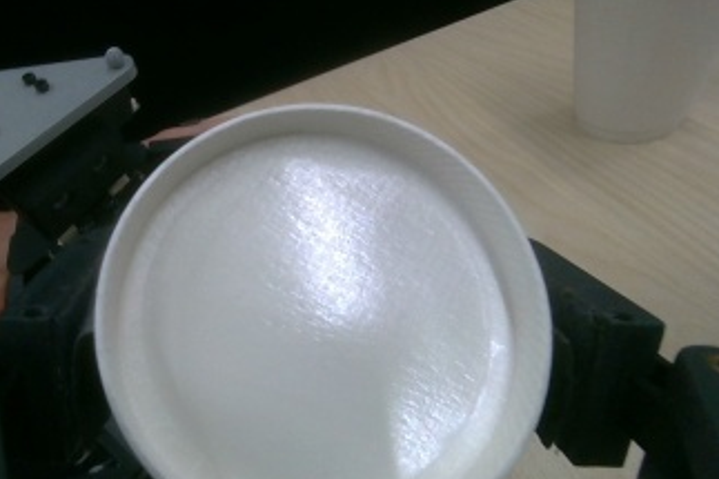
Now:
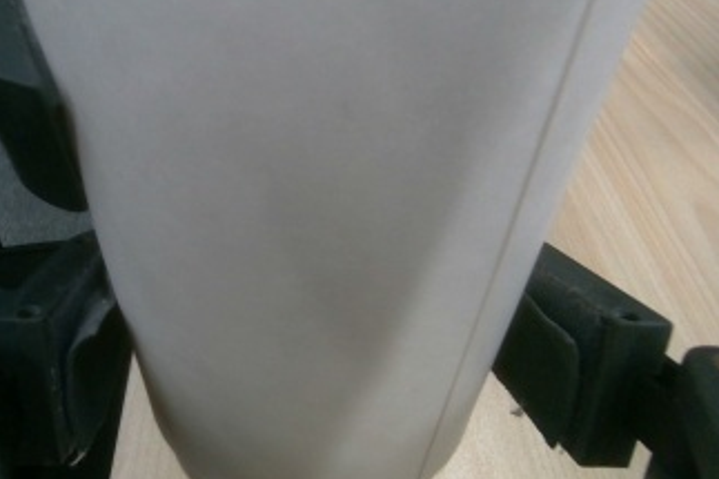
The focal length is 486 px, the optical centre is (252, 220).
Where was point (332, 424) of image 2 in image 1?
out of view
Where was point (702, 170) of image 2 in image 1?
[543, 211]
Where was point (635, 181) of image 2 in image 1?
hidden
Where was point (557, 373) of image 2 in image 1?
on the gripper
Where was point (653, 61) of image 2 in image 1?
[489, 133]
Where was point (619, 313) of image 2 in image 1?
on the gripper
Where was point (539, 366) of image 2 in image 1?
on the gripper
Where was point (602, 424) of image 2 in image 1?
on the gripper
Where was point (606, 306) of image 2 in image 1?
on the gripper
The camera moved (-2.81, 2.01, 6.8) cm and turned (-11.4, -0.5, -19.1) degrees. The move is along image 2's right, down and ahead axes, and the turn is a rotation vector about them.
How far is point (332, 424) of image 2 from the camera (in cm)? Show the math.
Match in image 1: out of view, so can't triangulate
Depth by eye ≈ 7.3 cm
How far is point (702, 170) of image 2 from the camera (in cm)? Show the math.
Match in image 1: (543, 211)
Lens distortion: small
With the camera's turn undone = (543, 211) rotated by (11.4, 0.5, 19.1) degrees = (553, 213)
Shift in x = 553 - 702 = -149 px
Pixels from centre = 553 - 252 = 301 px
Depth = (focal length · move right - pixels from centre · move ahead) / shift = (486 · (-2.81) - 301 · 6.8) / (-149) = (-1365.66 - 2046.8) / (-149) = -3412.46 / (-149) = 22.9 cm
